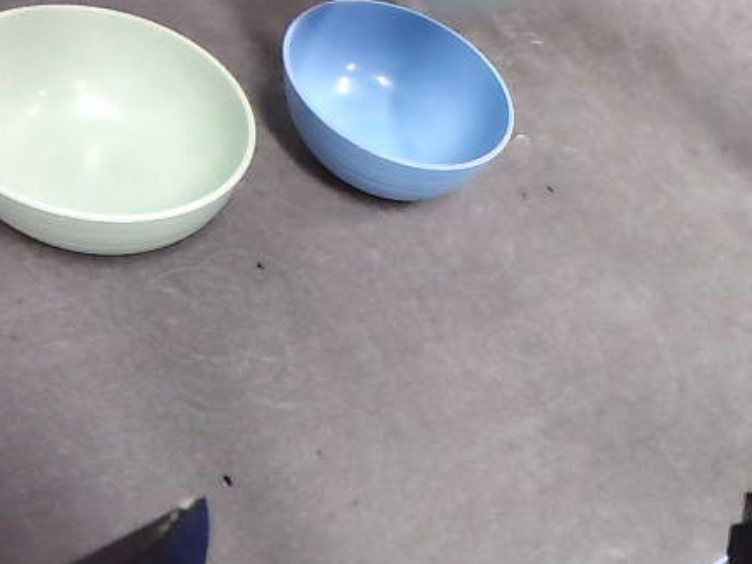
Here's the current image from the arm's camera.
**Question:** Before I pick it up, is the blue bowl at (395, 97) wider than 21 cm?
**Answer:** no

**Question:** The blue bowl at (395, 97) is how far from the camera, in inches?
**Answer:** 19.7 in

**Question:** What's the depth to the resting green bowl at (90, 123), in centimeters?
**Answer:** 40.2 cm

